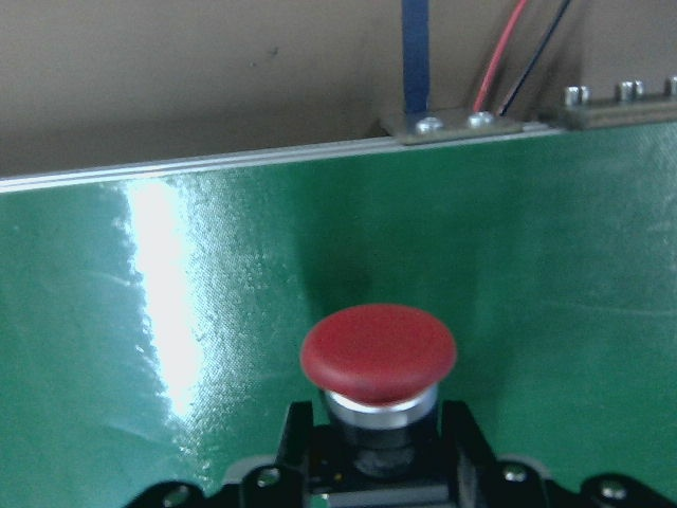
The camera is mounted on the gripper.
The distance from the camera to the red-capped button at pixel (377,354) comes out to 12.5 centimetres.
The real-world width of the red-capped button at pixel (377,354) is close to 4.0 centimetres.
